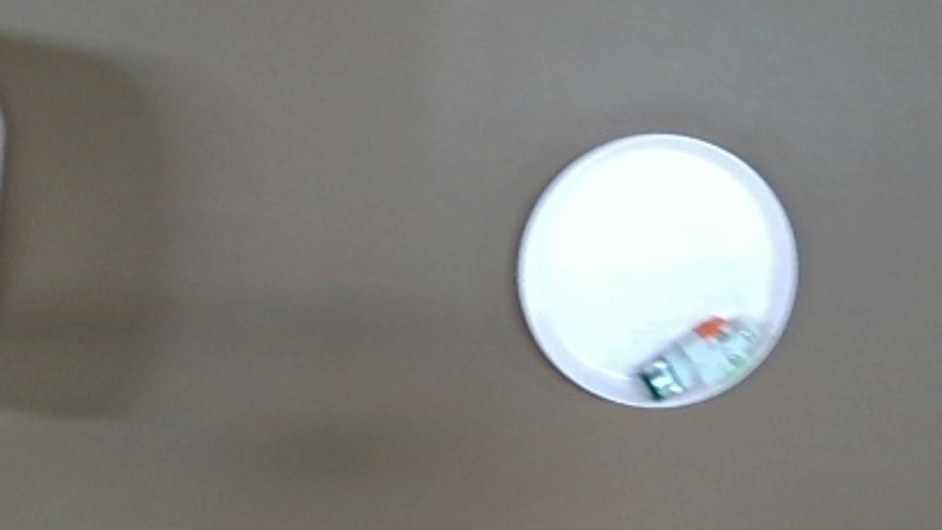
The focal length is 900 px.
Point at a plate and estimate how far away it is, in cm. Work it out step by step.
Location: (656, 239)
Opposite edges: (519, 270), (797, 270)
Span in pixels = 797 − 519 = 278 px
Physical span ≈ 18.9 cm
Depth = focal length × physical span / span in pixels = 900 × 18.9 / 278 = 61.2 cm
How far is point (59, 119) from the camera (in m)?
0.61
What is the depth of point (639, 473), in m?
0.64
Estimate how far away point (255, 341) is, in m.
0.63
